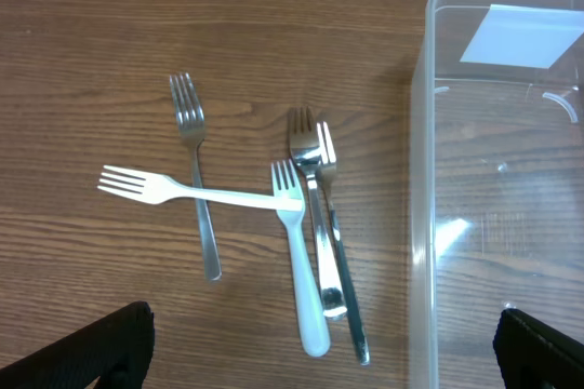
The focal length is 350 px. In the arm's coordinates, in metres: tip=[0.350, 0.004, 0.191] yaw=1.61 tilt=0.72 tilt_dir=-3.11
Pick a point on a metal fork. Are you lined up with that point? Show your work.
Metal fork: pixel (305, 147)
Where the gripper would land if lowered vertically: (322, 300)
Error right in the image: about -0.017 m
Error up in the image: about 0.129 m
Image right, in the arm's axes = (cos(yaw), sin(yaw)) = (cos(1.61), sin(1.61)) = (-0.039, 0.999)
Image up, in the arm's axes = (-sin(yaw), cos(yaw)) = (-0.999, -0.039)
Move = error right * image right + error up * image up = -0.017 * (-0.039, 0.999) + 0.129 * (-0.999, -0.039) = (-0.128, -0.022) m
Target = tip + move = (0.350, 0.004) + (-0.128, -0.022) = (0.222, -0.018) m
Distance to move = sqrt((-0.128)^2 + (-0.022)^2) = 0.130 m
Lined up (within 0.02 m)? 0.130 >= 0.02, so no
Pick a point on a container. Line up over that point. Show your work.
Container: pixel (540, 108)
Where the gripper would land if lowered vertically: (322, 300)
Error right in the image: about 0.202 m
Error up in the image: about 0.175 m
Image right, in the arm's axes = (cos(yaw), sin(yaw)) = (cos(1.61), sin(1.61)) = (-0.039, 0.999)
Image up, in the arm's axes = (-sin(yaw), cos(yaw)) = (-0.999, -0.039)
Move = error right * image right + error up * image up = 0.202 * (-0.039, 0.999) + 0.175 * (-0.999, -0.039) = (-0.183, 0.195) m
Target = tip + move = (0.350, 0.004) + (-0.183, 0.195) = (0.167, 0.199) m
Distance to move = sqrt((-0.183)^2 + 0.195^2) = 0.267 m
Already lined up (within 0.02 m)? 0.267 >= 0.02, so no
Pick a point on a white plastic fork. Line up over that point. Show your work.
White plastic fork: pixel (150, 188)
Where the gripper would land if lowered vertically: (322, 300)
Error right in the image: about -0.152 m
Error up in the image: about 0.091 m
Image right, in the arm's axes = (cos(yaw), sin(yaw)) = (cos(1.61), sin(1.61)) = (-0.039, 0.999)
Image up, in the arm's axes = (-sin(yaw), cos(yaw)) = (-0.999, -0.039)
Move = error right * image right + error up * image up = -0.152 * (-0.039, 0.999) + 0.091 * (-0.999, -0.039) = (-0.085, -0.155) m
Target = tip + move = (0.350, 0.004) + (-0.085, -0.155) = (0.265, -0.151) m
Distance to move = sqrt((-0.085)^2 + (-0.155)^2) = 0.177 m
Already lined up (within 0.02 m)? 0.177 >= 0.02, so no
